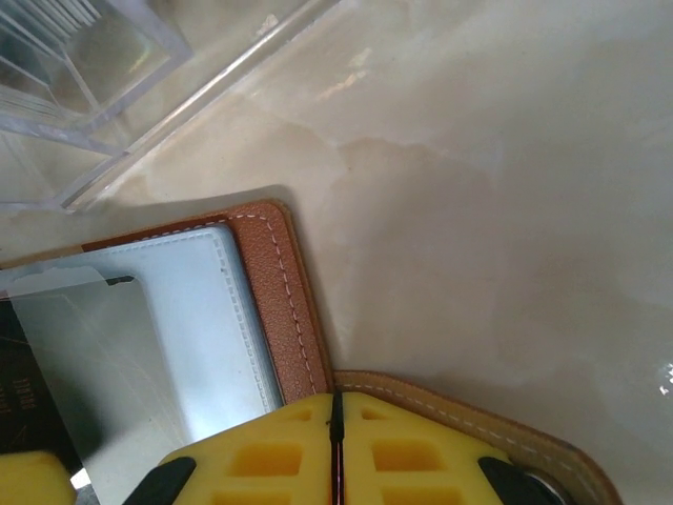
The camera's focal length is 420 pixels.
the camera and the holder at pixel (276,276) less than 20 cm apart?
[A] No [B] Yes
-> B
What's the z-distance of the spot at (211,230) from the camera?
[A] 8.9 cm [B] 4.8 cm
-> A
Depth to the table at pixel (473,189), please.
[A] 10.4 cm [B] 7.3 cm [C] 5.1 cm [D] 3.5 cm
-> B
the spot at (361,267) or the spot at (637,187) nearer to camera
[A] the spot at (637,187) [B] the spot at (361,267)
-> A
